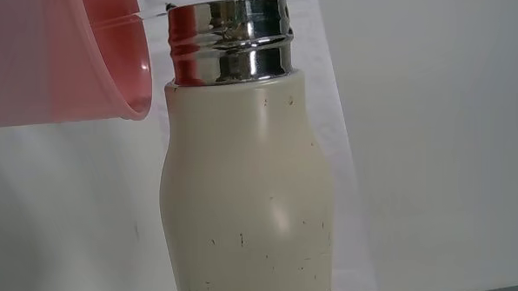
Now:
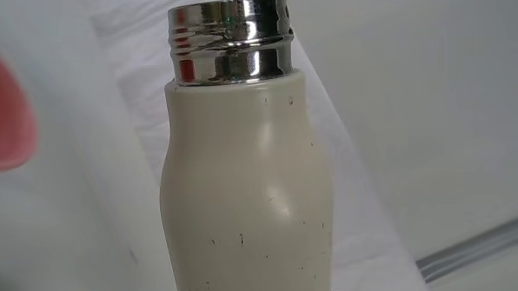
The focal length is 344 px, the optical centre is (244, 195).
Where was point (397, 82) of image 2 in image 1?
[405, 138]
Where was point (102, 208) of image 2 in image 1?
[120, 178]
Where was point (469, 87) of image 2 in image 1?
[467, 161]
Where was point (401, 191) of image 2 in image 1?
[383, 239]
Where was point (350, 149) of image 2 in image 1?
[354, 188]
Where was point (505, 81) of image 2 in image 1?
[498, 165]
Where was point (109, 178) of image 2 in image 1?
[129, 151]
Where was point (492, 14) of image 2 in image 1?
[501, 102]
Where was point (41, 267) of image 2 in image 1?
[65, 223]
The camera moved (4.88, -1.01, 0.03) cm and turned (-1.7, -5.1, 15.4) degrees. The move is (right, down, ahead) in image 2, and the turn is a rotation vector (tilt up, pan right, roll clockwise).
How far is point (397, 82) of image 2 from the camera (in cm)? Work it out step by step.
Same point in image 1: (405, 138)
Lens distortion: small
With the camera's turn undone = (405, 138) rotated by (1.7, 5.1, -15.4) degrees = (421, 78)
Shift in x = 421 - 397 = 24 px
Pixels from centre = 421 - 244 = 177 px
Depth = (focal length * move right - pixels from centre * move ahead) / shift = (344 * 4.88 - 177 * 0.03) / 24 = (1678.72 - 5.31) / 24 = 1673.41 / 24 = 69.7 cm
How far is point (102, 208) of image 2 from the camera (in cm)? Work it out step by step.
Same point in image 1: (120, 178)
Lens distortion: small
With the camera's turn undone = (120, 178) rotated by (1.7, 5.1, -15.4) degrees = (152, 197)
Shift in x = 152 - 102 = 50 px
Pixels from centre = 152 - 244 = -92 px
Depth = (focal length * move right - pixels from centre * move ahead) / shift = (344 * 4.88 - (-92) * 0.03) / 50 = (1678.72 - (-2.76)) / 50 = 1681.48 / 50 = 33.6 cm
